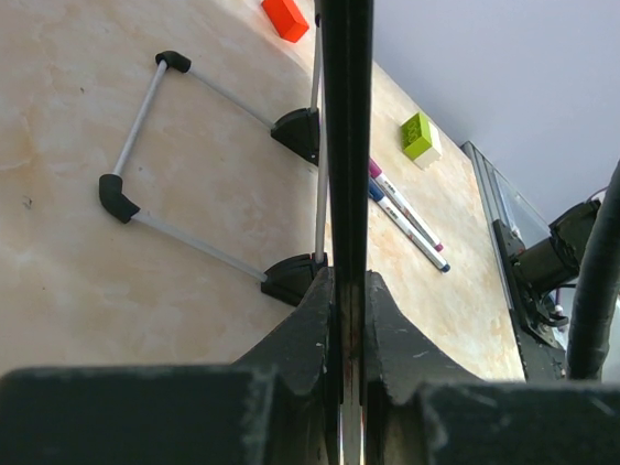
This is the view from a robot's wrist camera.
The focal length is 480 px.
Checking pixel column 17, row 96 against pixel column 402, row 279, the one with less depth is pixel column 17, row 96.
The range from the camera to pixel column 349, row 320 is nine centimetres.
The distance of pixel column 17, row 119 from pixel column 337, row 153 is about twenty-two centimetres.
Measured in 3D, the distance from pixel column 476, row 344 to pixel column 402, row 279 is eleven centimetres.
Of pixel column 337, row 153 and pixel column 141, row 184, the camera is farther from pixel column 141, row 184.
